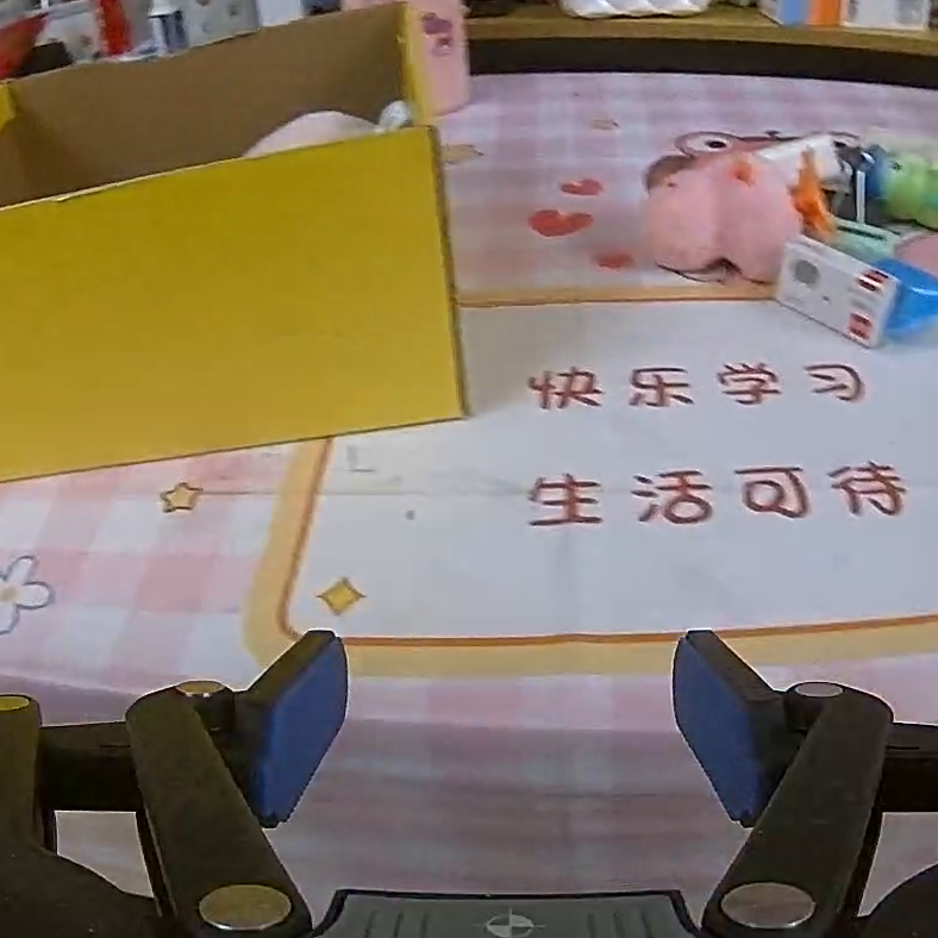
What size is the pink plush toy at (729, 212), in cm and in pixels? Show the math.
True size ≈ 7.4 cm
Edges: (644, 201), (800, 222)
Apparent size = sqrt((800 - 644)^2 + (222 - 201)^2) = 157 px
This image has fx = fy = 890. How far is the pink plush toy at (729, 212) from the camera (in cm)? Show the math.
Distance = focal length * true size / apparent size = 890 * 7.4 / 157 = 41.9 cm
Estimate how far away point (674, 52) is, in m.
0.705
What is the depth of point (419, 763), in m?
0.242
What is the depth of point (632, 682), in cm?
24.3
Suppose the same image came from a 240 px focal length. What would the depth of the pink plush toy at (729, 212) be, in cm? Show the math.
Distance = focal length * true size / apparent size = 240 * 7.4 / 157 = 11.3 cm
